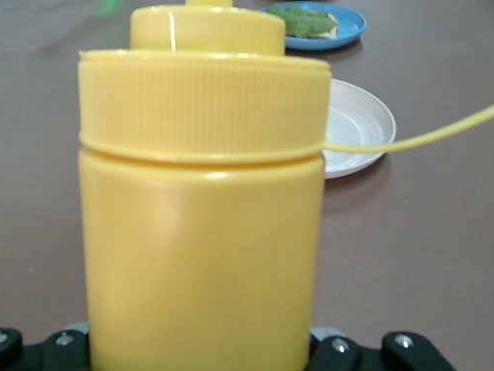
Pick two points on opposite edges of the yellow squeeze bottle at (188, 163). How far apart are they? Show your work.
Physical span ~ 5.1 cm
Edge pixels: (79, 163), (323, 163)
Span in pixels = 323 - 79 = 244 px
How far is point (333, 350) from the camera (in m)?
0.11
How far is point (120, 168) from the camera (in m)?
0.07
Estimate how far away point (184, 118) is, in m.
0.07
